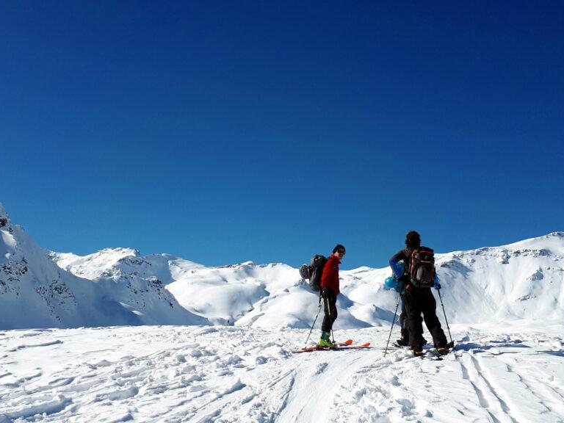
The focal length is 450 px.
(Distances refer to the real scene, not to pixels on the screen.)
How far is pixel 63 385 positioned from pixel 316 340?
6205mm

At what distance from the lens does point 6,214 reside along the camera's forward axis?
57.6 meters

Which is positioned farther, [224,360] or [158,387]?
[224,360]

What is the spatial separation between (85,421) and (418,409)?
361cm

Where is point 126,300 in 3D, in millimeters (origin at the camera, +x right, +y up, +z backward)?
(-27253, -15741, -78694)

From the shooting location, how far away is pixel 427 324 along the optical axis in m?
8.14

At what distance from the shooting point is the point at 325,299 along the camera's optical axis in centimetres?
988

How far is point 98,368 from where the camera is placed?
749cm

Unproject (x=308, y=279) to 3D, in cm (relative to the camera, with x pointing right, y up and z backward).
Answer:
(65, -164, -1070)

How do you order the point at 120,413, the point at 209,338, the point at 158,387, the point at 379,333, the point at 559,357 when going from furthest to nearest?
the point at 379,333 → the point at 209,338 → the point at 559,357 → the point at 158,387 → the point at 120,413

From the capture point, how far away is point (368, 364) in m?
7.50

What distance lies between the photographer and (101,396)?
19.1 feet

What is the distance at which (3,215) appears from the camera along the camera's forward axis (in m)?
56.6

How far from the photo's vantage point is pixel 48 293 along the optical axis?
177 feet

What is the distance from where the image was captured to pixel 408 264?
8572mm

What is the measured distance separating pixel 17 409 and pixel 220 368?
9.90ft

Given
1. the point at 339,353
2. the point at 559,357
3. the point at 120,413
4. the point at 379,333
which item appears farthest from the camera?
the point at 379,333

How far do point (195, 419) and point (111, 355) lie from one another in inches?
175

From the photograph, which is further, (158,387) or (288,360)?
(288,360)

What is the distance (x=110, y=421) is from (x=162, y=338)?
6336 millimetres

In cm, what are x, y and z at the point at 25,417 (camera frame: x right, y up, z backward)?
(-290, -233, -507)

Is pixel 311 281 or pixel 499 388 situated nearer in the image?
pixel 499 388

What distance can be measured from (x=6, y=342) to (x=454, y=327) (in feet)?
48.6
